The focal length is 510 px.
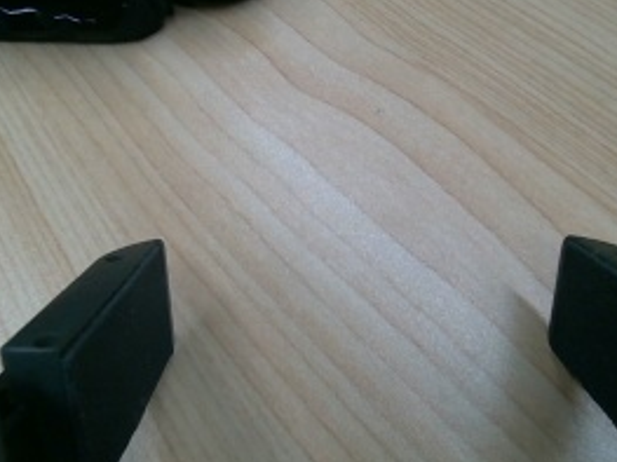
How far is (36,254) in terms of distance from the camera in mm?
114

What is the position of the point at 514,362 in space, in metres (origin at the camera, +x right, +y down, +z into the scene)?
(0.041, 0.026, 0.101)

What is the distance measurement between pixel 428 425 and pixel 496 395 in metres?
0.01

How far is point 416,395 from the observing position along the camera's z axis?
98 millimetres

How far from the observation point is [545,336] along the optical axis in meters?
0.10

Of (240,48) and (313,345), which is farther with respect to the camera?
(240,48)

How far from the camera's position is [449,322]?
0.344 ft

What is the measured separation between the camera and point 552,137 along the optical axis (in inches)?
5.04

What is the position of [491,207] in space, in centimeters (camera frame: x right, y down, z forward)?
(4.3, -0.5, 11.8)

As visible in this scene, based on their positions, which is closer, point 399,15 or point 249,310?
point 249,310

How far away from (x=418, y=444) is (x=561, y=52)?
4.51 inches

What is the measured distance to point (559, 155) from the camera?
4.92 inches

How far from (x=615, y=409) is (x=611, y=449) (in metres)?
0.03

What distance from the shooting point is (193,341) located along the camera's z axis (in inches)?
4.08

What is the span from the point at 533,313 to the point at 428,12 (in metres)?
0.10

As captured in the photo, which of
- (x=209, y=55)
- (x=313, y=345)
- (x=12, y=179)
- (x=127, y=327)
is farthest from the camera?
(x=209, y=55)

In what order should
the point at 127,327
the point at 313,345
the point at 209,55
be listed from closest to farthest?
the point at 127,327 → the point at 313,345 → the point at 209,55

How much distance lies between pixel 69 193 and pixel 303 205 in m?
0.06

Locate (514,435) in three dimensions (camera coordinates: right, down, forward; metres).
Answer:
(0.039, 0.038, 0.094)

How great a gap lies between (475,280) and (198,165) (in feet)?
0.23

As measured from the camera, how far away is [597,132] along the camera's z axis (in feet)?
0.42

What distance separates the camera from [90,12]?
0.14 meters

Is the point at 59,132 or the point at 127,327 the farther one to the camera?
the point at 59,132
